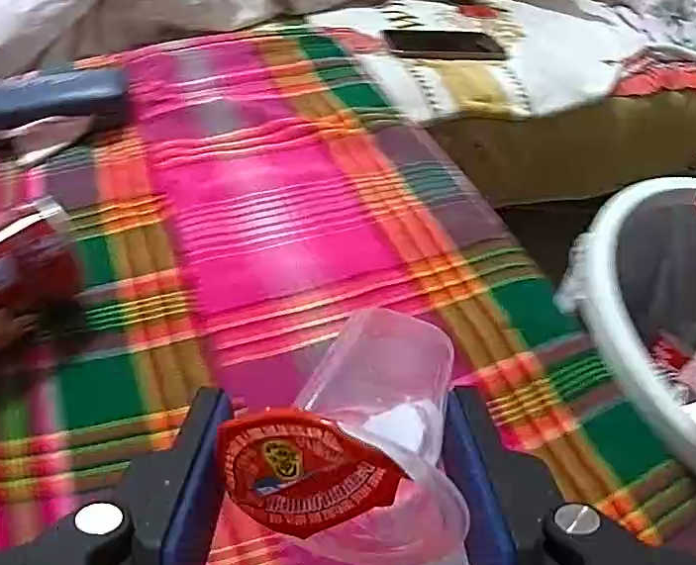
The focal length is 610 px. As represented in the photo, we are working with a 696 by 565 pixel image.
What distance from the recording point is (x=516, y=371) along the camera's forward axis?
25.3cm

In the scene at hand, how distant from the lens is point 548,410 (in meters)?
0.241

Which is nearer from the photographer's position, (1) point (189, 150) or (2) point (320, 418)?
(2) point (320, 418)

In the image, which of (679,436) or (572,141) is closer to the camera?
(679,436)

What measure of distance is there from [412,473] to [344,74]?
0.373 m

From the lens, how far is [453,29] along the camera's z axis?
790 mm

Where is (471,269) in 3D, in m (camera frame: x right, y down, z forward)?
(0.060, -0.006, 0.293)

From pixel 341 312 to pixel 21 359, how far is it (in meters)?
0.141

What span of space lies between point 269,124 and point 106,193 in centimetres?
11.0

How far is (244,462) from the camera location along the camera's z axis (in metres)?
0.095

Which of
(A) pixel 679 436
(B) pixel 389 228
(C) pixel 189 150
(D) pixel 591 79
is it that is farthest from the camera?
(D) pixel 591 79

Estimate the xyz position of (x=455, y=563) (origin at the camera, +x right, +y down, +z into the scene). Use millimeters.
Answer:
(37, 97, 192)

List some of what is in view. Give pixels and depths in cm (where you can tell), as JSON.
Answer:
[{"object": "phone", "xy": [444, 46], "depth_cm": 73.7}, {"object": "blue case", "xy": [28, 110], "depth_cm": 32.1}, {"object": "clear plastic cup", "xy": [384, 357]}, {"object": "pink plaid blanket", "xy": [246, 209], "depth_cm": 30.9}, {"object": "peeled red foil lid", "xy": [310, 476], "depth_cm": 9.3}]

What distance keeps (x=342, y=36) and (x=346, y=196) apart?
48.8cm

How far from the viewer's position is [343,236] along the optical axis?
30.2 cm

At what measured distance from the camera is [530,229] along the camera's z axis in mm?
801

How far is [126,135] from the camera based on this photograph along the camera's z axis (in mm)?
347

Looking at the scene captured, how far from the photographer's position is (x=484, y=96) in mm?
670
